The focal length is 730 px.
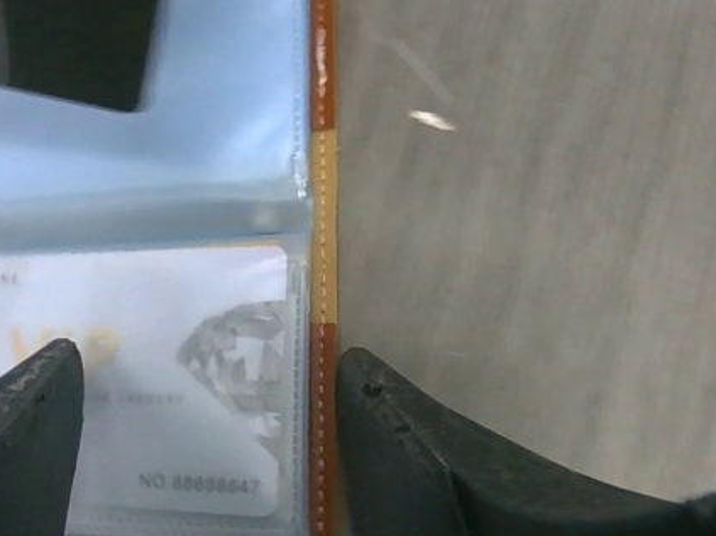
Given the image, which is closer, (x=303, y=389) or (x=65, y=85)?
(x=65, y=85)

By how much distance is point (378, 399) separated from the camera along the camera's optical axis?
11.4 cm

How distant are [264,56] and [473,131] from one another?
0.158 feet

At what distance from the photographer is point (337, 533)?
14.8 cm

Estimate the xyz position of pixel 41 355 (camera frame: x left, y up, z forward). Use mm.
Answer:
(58, -16, 126)

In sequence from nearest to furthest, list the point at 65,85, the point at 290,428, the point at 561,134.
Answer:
the point at 65,85
the point at 290,428
the point at 561,134

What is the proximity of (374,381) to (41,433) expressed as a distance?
0.178ft

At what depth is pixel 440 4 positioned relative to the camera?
0.569ft

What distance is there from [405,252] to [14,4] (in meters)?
0.091

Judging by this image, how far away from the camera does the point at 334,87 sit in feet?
0.554

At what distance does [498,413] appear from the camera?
0.497 ft

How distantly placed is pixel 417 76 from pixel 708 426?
91 mm

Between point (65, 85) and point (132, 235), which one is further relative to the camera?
point (132, 235)

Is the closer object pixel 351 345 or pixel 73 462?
pixel 73 462

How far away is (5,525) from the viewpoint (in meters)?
0.089

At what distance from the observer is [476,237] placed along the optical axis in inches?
6.30

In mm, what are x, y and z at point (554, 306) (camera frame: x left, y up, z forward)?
(-38, -8, 155)

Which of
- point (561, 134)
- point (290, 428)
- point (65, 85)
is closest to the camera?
point (65, 85)

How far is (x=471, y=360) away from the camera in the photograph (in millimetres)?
154

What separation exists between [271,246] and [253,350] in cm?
2.3

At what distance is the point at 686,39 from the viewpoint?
165 mm

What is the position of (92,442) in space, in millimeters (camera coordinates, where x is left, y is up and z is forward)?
(55, -37, 146)
